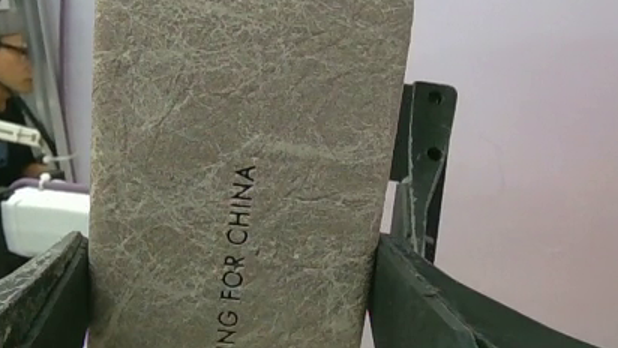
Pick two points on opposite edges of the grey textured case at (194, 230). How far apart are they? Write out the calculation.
Real size ≈ 6.3 cm
Edge pixels: (92, 226), (377, 239)
Size in the image = √((377 - 92)² + (239 - 226)²) = 285 px
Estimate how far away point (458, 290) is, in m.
0.103
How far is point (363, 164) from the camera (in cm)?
12.4
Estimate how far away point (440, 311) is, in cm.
9.6
